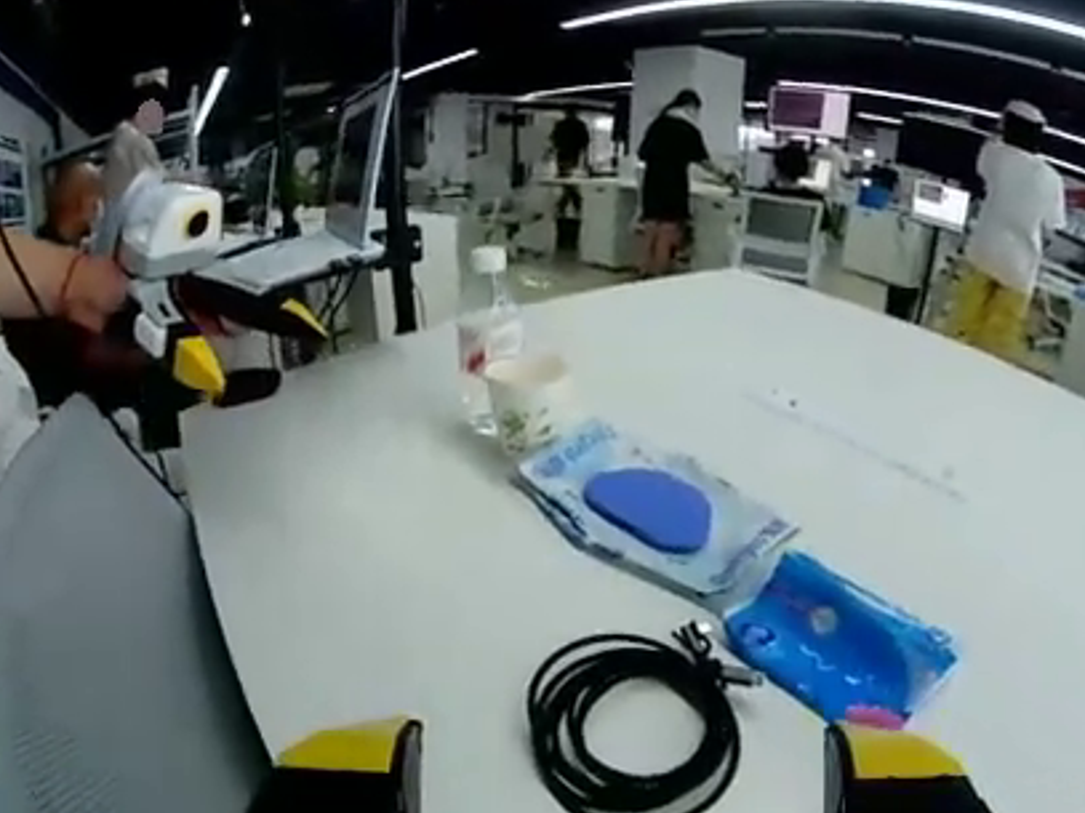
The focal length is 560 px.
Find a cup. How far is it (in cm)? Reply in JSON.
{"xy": [531, 406], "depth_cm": 45.9}
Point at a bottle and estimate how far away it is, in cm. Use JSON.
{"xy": [491, 329], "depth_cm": 47.8}
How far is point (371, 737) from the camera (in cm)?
9.2
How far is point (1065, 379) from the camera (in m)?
2.253
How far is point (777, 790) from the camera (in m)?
0.251
